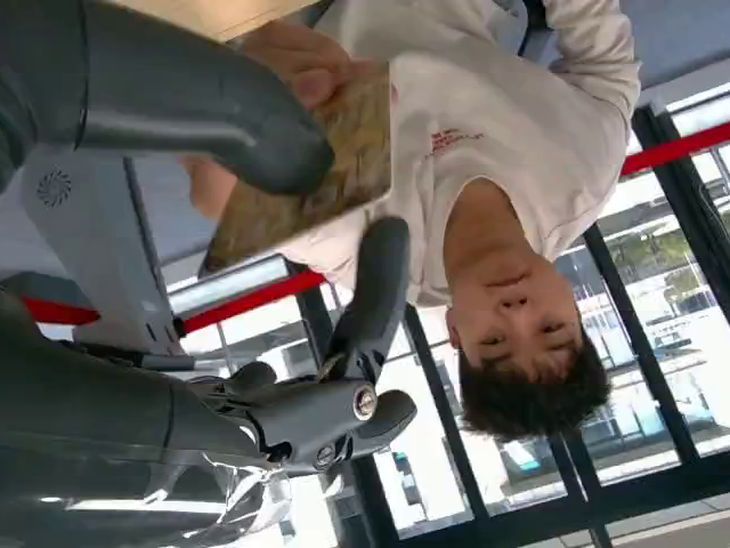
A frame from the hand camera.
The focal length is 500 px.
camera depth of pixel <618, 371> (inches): 126.6
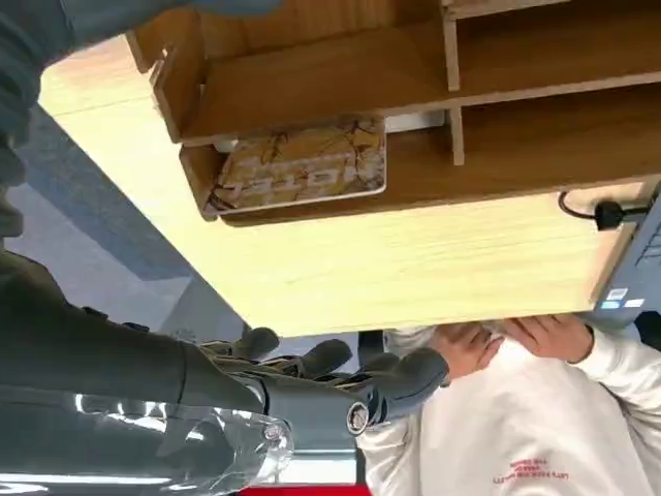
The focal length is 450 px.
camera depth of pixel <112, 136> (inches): 13.2
